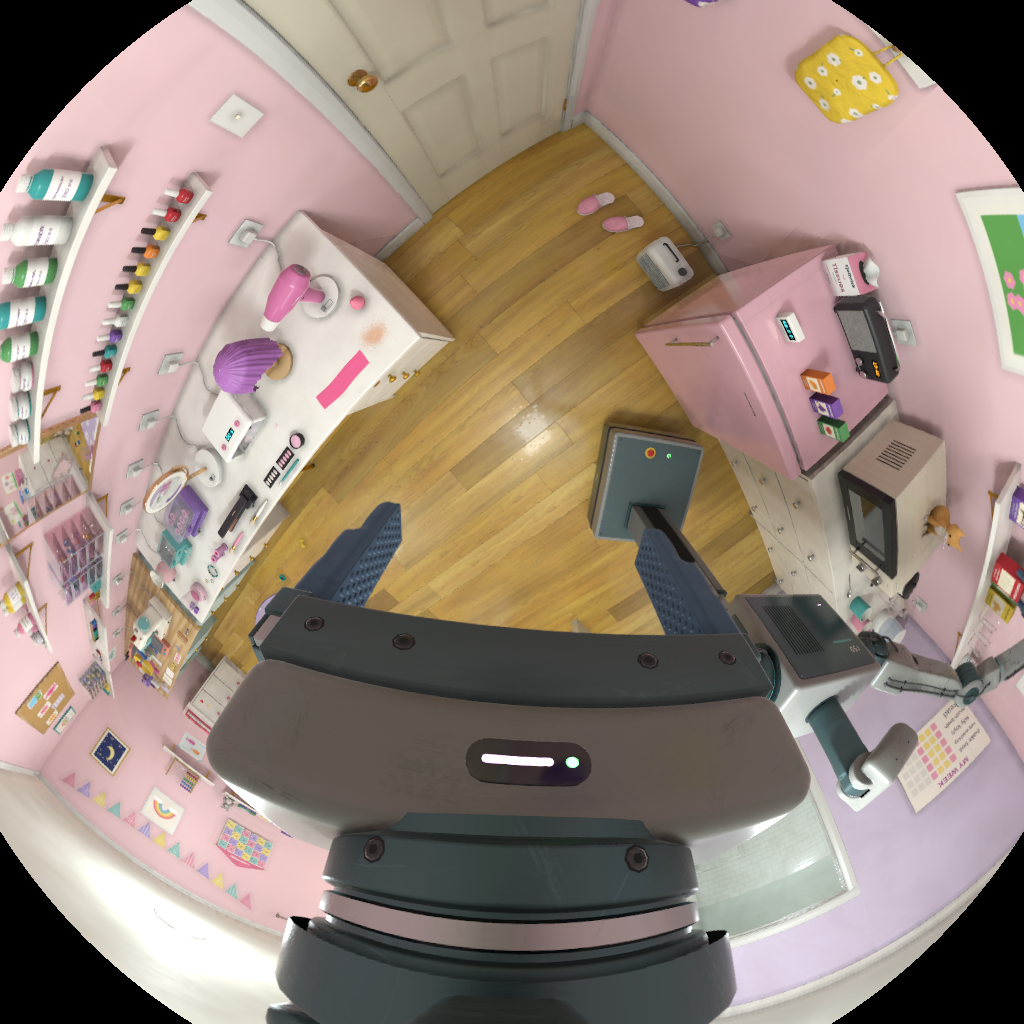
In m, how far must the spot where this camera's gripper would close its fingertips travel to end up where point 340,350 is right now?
0.98

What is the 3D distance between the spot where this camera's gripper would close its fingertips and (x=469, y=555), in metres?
1.89

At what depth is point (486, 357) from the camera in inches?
62.30

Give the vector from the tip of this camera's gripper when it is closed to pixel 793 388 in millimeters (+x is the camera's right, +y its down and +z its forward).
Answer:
(798, -363, 615)

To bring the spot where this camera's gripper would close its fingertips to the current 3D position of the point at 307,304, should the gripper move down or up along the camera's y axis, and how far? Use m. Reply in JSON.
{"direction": "up", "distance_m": 0.601}

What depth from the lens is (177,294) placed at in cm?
56.4

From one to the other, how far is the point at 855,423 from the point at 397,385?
70.65 inches

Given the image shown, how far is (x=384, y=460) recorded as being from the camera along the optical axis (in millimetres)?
1809

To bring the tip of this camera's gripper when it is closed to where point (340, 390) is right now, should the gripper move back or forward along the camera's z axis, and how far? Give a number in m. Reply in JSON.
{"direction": "forward", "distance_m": 0.764}

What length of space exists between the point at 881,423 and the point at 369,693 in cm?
153.1

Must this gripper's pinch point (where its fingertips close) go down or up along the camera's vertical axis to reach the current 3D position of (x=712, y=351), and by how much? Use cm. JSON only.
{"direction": "up", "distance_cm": 48.2}

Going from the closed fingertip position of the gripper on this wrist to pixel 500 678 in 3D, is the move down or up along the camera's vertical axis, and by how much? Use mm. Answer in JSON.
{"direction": "down", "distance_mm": 20}

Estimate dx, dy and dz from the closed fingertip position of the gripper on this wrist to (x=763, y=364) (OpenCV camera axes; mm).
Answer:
(677, -410, 601)

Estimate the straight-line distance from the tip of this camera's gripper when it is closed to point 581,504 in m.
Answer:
1.75

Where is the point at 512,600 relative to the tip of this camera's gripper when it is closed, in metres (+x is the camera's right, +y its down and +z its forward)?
(-0.001, 0.523, 1.986)

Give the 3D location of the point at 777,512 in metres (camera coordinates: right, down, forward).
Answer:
(1.219, 0.002, 1.363)

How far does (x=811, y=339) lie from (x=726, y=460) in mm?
1089

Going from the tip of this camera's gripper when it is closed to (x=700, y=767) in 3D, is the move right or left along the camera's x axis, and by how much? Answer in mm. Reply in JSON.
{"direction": "right", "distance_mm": 26}

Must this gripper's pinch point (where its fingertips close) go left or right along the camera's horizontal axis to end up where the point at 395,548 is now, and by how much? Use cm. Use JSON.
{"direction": "left", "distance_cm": 5.7}

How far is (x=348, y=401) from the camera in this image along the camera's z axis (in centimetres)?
94.2
